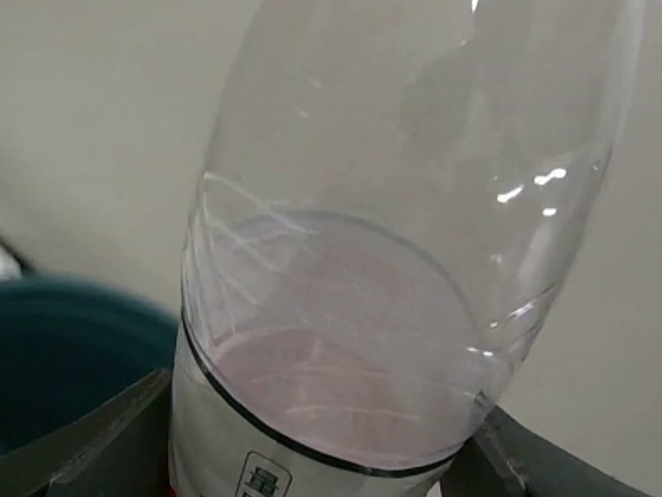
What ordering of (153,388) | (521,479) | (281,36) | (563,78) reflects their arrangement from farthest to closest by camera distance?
(281,36), (563,78), (153,388), (521,479)

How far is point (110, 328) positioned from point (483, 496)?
31.5 centimetres

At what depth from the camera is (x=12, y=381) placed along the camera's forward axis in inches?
14.63

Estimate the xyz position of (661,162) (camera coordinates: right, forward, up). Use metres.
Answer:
(0.242, 0.489, 0.063)

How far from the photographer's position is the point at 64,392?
1.288ft

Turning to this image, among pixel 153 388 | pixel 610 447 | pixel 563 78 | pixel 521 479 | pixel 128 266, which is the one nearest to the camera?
pixel 521 479

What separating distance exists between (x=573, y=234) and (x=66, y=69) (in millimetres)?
451

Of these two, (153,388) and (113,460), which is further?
(153,388)

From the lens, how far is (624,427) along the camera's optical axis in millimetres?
604

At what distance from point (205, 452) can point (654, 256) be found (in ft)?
1.65

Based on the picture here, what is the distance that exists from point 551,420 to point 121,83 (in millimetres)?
500

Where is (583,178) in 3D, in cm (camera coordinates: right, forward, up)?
(18.6, 49.2, 5.1)

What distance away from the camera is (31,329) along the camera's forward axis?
345 mm

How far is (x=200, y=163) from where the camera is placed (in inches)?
23.84

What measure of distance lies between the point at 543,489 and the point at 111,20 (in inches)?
22.40

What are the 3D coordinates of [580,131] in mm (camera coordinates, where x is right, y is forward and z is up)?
(176, 474, 82)

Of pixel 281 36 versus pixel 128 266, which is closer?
pixel 281 36

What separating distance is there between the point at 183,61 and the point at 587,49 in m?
0.32

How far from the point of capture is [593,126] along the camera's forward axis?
47.2 centimetres

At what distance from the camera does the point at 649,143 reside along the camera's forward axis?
19.12 inches

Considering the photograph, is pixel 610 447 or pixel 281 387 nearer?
pixel 281 387

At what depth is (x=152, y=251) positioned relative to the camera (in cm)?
65.7

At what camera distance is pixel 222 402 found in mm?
97
